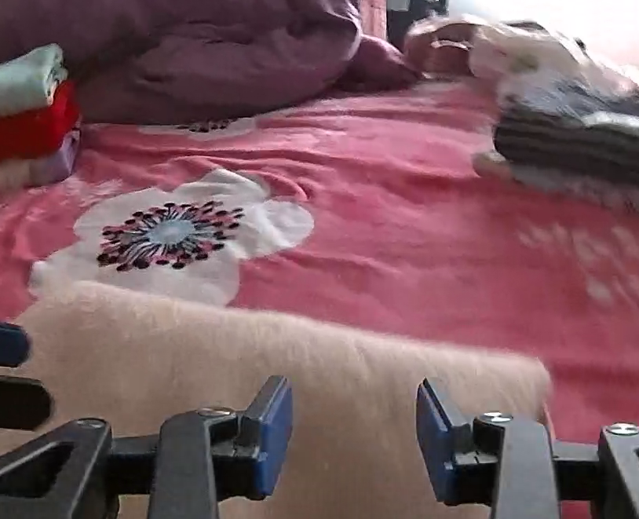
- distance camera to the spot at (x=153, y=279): 39.1 cm
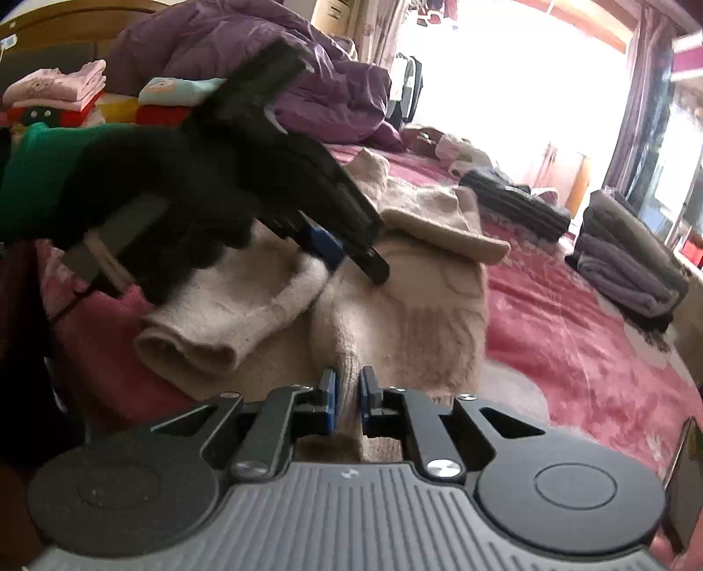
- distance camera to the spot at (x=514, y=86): 257.0 cm
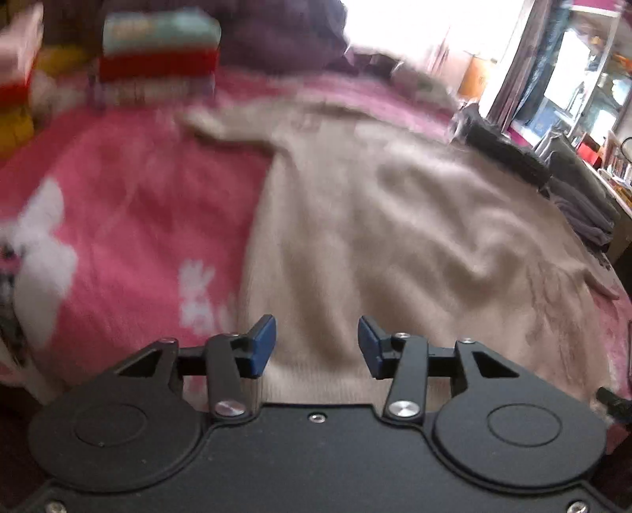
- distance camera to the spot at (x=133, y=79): 31.7 cm
